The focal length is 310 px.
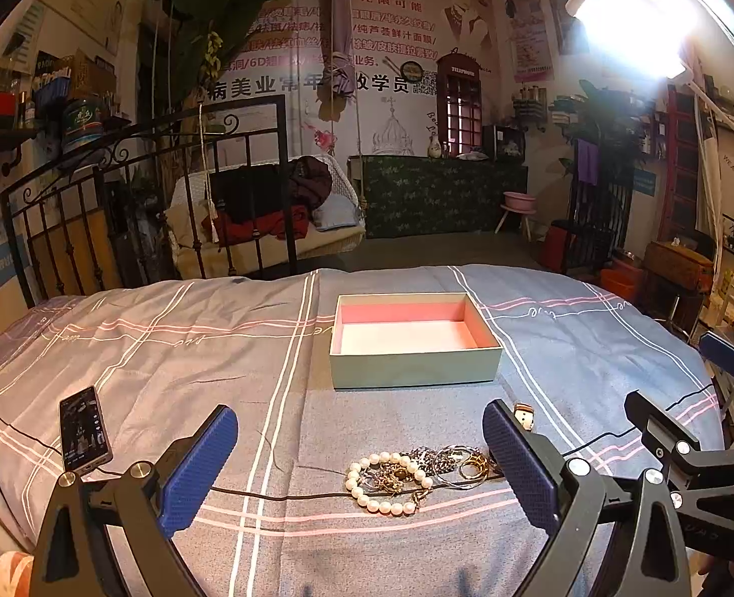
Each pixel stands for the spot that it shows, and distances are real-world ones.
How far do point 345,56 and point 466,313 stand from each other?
258.5 centimetres

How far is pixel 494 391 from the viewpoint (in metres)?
0.33

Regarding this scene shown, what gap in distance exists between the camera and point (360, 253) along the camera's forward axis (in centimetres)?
237.5

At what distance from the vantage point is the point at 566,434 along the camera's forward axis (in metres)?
0.25

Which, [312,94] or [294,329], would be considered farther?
[312,94]

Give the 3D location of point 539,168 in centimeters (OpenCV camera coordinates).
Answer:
(187.1, -143.5, 276.3)

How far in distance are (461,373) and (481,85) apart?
361.3 centimetres

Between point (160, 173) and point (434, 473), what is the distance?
246.5cm

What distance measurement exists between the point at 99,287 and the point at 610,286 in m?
2.85

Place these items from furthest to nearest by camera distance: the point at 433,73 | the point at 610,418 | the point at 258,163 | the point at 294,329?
the point at 433,73, the point at 258,163, the point at 294,329, the point at 610,418

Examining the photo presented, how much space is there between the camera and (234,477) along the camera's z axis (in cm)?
22.5

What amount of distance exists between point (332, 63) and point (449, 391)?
2.68 metres

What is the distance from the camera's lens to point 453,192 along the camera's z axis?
272.1cm

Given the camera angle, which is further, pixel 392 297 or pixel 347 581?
pixel 392 297

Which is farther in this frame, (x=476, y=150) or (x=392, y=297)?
(x=476, y=150)

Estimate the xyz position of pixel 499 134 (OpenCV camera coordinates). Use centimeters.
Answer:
(141.9, -177.7, 275.8)

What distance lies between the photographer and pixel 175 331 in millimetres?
479

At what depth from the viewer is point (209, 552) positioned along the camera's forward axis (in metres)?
0.15

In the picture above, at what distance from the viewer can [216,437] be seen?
8.4 centimetres

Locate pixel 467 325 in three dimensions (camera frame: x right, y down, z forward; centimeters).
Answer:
(15.6, 4.0, 45.9)

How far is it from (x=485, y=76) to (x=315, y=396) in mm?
3790

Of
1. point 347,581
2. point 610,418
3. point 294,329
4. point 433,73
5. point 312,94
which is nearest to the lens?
point 347,581

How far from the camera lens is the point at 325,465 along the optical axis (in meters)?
0.25
